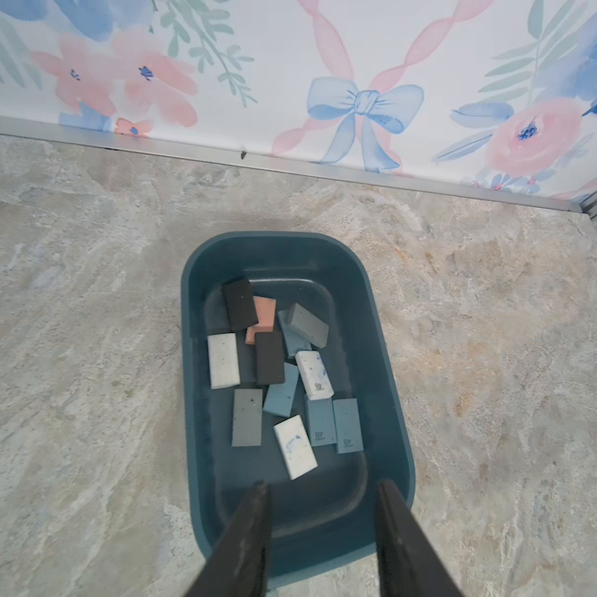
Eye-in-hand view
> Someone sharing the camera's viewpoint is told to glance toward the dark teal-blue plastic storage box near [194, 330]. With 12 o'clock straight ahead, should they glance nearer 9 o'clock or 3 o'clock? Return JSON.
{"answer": "9 o'clock"}
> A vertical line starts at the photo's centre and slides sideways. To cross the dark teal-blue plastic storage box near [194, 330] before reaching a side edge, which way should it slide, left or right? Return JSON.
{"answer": "left"}
